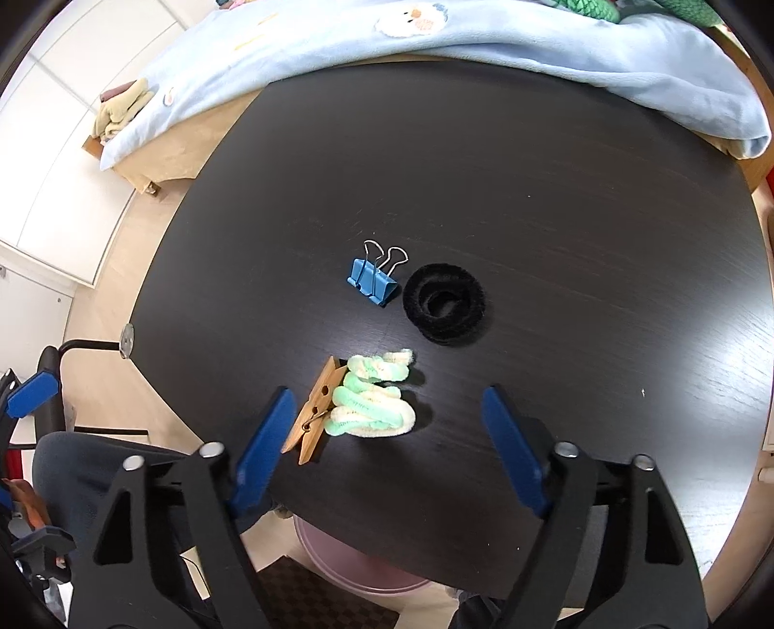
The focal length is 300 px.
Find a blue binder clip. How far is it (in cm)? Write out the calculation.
Pixel: (366, 276)
Opposite edges: (355, 258), (390, 277)
Span in the image = sqrt((390 - 355)^2 + (277 - 258)^2) = 40 px
True span: about 2.2 cm
Depth = focal length * true span / span in the image = 300 * 2.2 / 40 = 16.5 cm
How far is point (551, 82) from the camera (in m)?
0.174
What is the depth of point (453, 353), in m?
0.143
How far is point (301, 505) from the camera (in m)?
0.141
